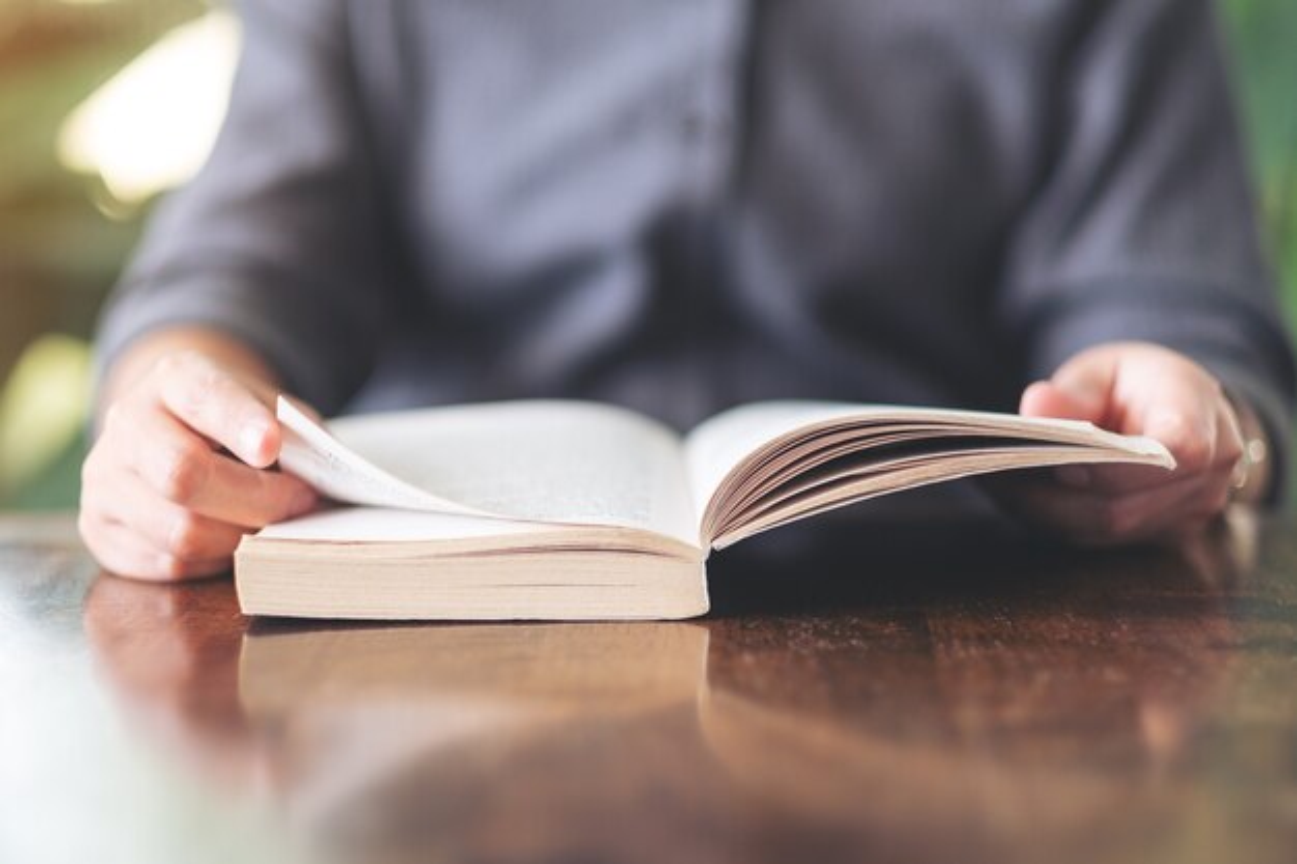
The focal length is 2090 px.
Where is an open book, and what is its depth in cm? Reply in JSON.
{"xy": [599, 500], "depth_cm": 56.6}
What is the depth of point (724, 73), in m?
0.832
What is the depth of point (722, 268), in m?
0.843
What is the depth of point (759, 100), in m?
0.847
